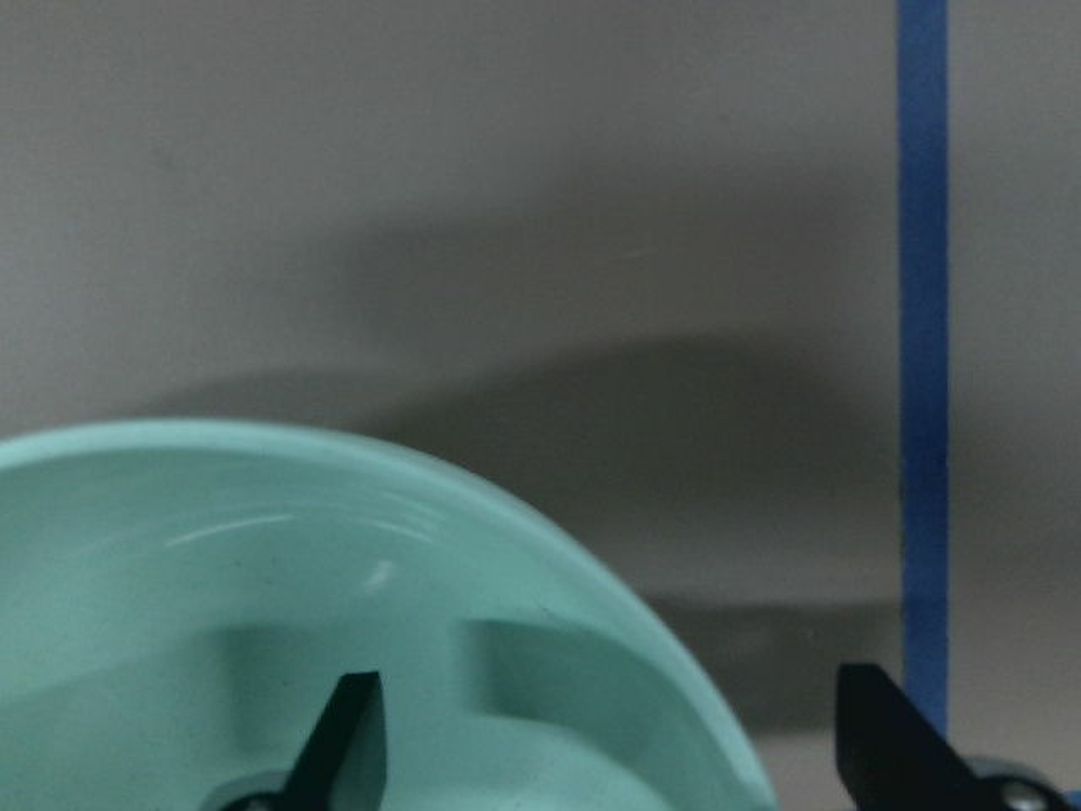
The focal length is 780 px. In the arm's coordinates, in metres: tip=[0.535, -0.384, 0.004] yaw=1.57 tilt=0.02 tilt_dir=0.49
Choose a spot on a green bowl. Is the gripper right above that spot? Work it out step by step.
Green bowl: pixel (200, 573)
Going straight down, the gripper lands at: (605, 689)
Gap right in the picture: about -0.080 m
Gap up in the picture: about 0.028 m
Picture right, in the arm's axes = (cos(yaw), sin(yaw)) = (cos(1.57), sin(1.57)) = (0.001, 1.000)
Picture up, in the arm's axes = (-sin(yaw), cos(yaw)) = (-1.000, 0.001)
Move = gap right * picture right + gap up * picture up = -0.080 * (0.001, 1.000) + 0.028 * (-1.000, 0.001) = (-0.028, -0.080) m
Goal = tip + move = (0.535, -0.384) + (-0.028, -0.080) = (0.507, -0.464) m
Length of the move = sqrt((-0.028)^2 + (-0.080)^2) = 0.085 m
Lined up (within 0.02 m)? 0.085 >= 0.02, so no
